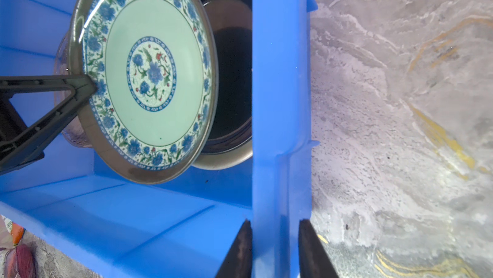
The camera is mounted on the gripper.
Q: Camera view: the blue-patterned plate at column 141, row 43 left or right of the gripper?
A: The blue-patterned plate at column 141, row 43? left.
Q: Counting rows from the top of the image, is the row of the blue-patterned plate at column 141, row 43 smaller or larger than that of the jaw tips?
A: The row number is smaller for the blue-patterned plate at column 141, row 43.
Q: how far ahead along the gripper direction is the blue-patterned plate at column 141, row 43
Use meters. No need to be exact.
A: That'd be 0.11 meters.
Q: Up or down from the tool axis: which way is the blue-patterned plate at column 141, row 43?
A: It's up.
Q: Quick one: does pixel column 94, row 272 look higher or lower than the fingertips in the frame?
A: In the frame, pixel column 94, row 272 appears lower than the fingertips.
